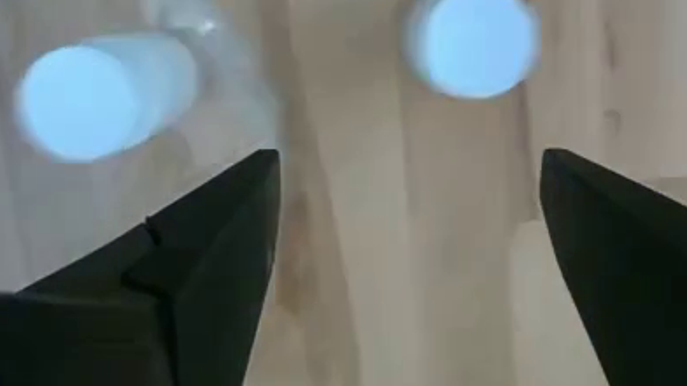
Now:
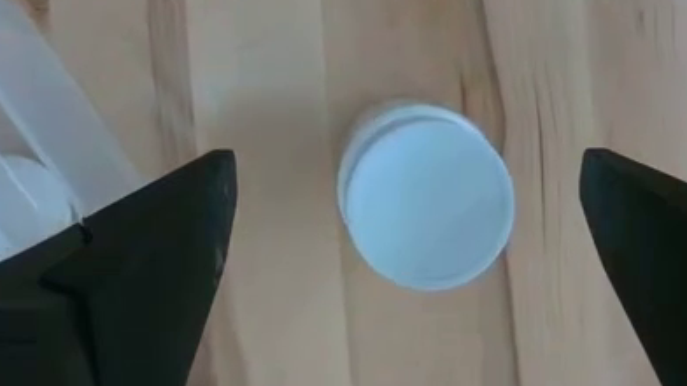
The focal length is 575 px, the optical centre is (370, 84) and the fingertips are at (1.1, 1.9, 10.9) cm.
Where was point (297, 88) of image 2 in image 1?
out of view
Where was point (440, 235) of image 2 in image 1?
[484, 58]
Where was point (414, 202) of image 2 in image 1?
[465, 38]
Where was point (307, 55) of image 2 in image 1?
out of view
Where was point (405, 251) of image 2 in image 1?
[460, 69]
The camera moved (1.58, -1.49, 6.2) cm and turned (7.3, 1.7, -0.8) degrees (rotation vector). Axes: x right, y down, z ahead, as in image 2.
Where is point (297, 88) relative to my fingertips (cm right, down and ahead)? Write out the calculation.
In image 1: out of view, so can't triangulate
Depth: about 19.1 cm
Right of the camera = (x - centre x) * depth / focal length = (297 - 370) * 19.1 / 575 = -2.4 cm
Down from the camera = (y - centre y) * depth / focal length = (88 - 84) * 19.1 / 575 = 0.1 cm
From the fingertips = (right, down, depth) - fingertips = (-2.4, 0.1, 19.1) - (1.1, 1.9, 10.9) = (-3.5, -1.8, 8.2) cm
Between the fingers? no
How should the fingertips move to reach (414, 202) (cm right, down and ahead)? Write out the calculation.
In image 1: (465, 38)
Lens distortion: small
Without the rotation = (465, 38) rotated by (-7.3, -1.7, 0.8) degrees = (447, 113)
Shift in y = 113 - 202 = -89 px
Pixels from centre = 113 - 84 = 29 px
Depth = (focal length * move down - pixels from centre * move ahead) / shift = (575 * (-1.49) - 29 * 6.2) / (-89) = (-856.75 - 179.8) / (-89) = -1036.55 / (-89) = 11.6 cm
Right of the camera = (x - centre x) * depth / focal length = (414 - 370) * 11.6 / 575 = 0.9 cm
Down from the camera = (y - centre y) * depth / focal length = (202 - 84) * 11.6 / 575 = 2.4 cm
From the fingertips = (right, down, depth) - fingertips = (0.9, 2.4, 11.6) - (1.1, 1.9, 10.9) = (-0.2, 0.5, 0.7) cm
Between the fingers? maybe
